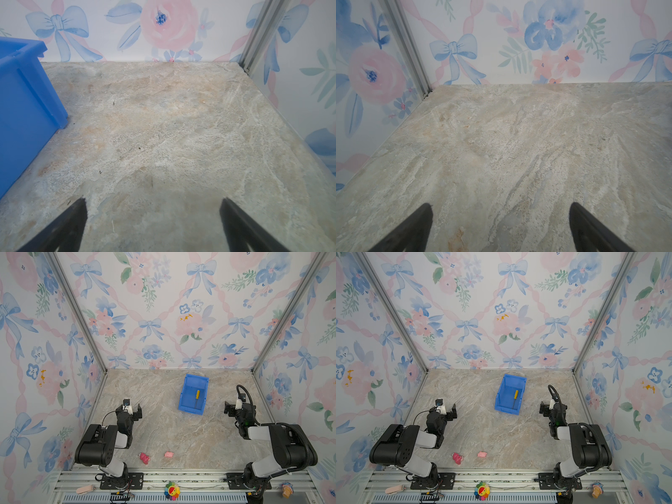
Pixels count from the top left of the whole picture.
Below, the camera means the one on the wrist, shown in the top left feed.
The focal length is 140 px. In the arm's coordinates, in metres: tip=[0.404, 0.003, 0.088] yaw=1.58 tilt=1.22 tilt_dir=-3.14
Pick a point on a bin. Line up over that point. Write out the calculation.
Bin: at (6, 104)
Going straight down, the gripper lands at: (153, 228)
Gap right in the picture ≈ -0.152 m
Gap up in the picture ≈ 0.089 m
Picture right, in the arm's axes = (cos(yaw), sin(yaw)) = (cos(1.58), sin(1.58)) = (-0.009, 1.000)
Picture up, in the arm's axes = (-sin(yaw), cos(yaw)) = (-1.000, -0.009)
Move = gap right * picture right + gap up * picture up = -0.152 * (-0.009, 1.000) + 0.089 * (-1.000, -0.009) = (-0.088, -0.153) m
New position = tip + move = (0.404, 0.003) + (-0.088, -0.153) = (0.316, -0.150) m
Distance to move = sqrt((-0.088)^2 + (-0.153)^2) = 0.177 m
Already lined up (within 0.02 m)? 0.177 >= 0.02, so no
